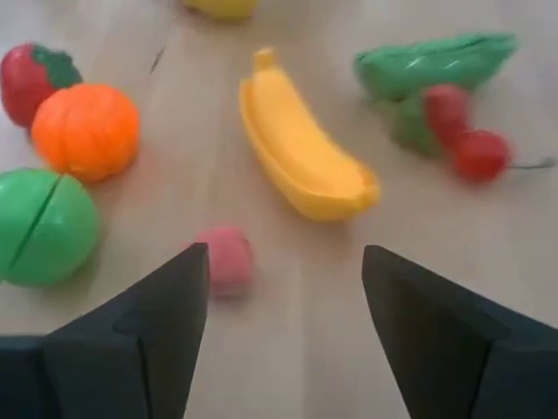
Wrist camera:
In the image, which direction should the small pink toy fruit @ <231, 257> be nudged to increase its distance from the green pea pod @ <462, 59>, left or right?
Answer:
left
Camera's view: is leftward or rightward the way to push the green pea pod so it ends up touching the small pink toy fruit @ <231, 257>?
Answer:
leftward
